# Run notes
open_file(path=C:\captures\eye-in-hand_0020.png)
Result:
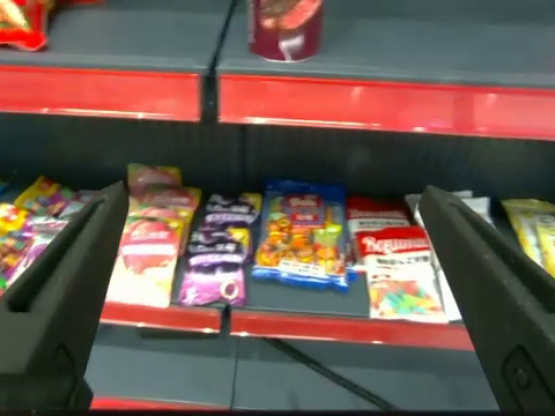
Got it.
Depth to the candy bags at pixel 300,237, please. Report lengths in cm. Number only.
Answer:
67.8
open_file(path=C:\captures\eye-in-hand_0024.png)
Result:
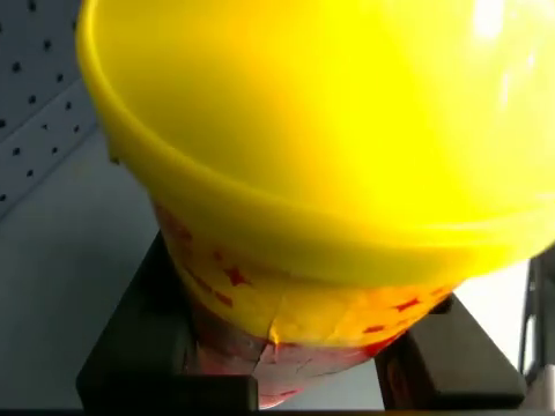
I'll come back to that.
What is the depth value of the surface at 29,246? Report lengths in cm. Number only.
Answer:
24.6
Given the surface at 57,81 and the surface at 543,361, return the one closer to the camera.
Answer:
surface at 57,81
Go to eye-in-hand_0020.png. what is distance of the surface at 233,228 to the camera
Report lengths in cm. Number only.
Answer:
70.2
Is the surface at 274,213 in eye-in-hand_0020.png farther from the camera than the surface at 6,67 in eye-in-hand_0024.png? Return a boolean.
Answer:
true
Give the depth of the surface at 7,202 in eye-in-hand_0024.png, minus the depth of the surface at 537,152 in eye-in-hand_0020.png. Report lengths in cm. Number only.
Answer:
-49.4
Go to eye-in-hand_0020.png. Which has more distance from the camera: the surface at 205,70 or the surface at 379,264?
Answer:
surface at 379,264
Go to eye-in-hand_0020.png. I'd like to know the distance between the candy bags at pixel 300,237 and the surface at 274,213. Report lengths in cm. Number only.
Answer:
7.1
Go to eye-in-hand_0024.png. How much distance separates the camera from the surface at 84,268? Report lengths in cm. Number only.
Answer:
24.5
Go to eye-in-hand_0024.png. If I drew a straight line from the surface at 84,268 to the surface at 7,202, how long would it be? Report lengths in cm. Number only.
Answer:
7.3
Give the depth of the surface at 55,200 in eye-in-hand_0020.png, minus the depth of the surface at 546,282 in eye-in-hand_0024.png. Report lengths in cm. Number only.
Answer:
26.0
